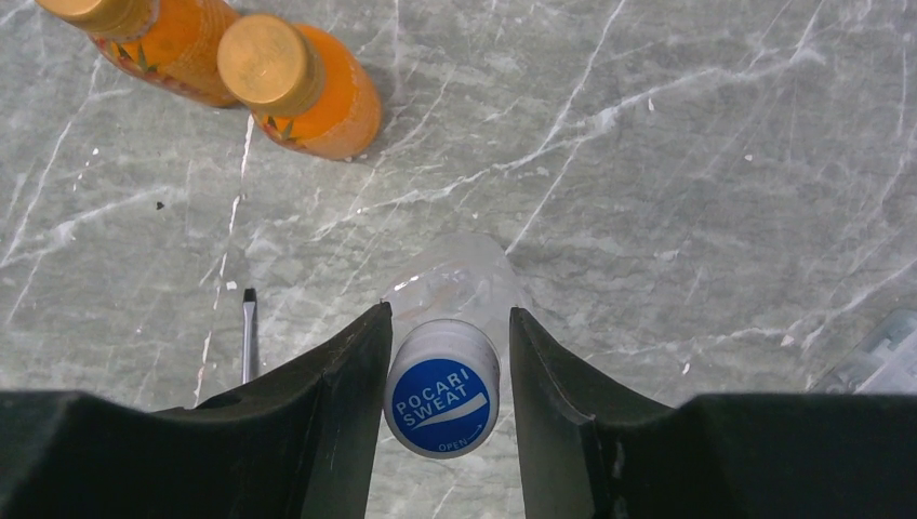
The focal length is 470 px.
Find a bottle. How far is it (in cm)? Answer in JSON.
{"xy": [291, 70], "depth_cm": 19.8}
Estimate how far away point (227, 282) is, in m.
0.329
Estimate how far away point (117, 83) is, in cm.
31.2
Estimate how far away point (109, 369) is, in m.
0.336
